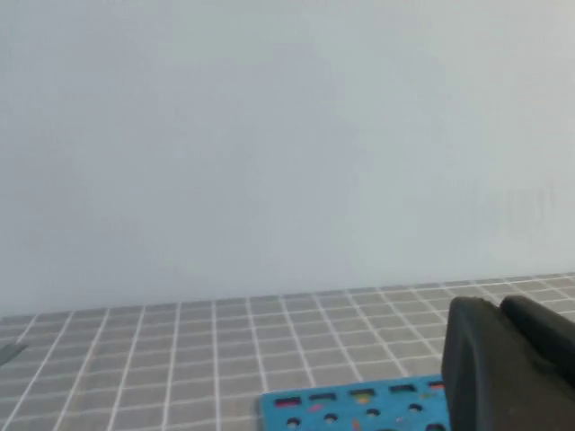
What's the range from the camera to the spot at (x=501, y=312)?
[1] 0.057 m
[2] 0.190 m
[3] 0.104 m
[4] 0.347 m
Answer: [3]
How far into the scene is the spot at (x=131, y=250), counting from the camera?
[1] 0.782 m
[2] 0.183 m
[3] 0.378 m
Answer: [1]
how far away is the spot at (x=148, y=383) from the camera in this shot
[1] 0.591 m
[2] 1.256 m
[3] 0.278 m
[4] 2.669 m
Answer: [1]
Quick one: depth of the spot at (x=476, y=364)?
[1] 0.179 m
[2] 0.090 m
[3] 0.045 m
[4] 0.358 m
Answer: [2]
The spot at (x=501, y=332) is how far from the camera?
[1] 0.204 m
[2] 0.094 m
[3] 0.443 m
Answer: [2]
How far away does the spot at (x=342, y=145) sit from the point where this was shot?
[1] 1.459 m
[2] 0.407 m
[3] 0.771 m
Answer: [3]
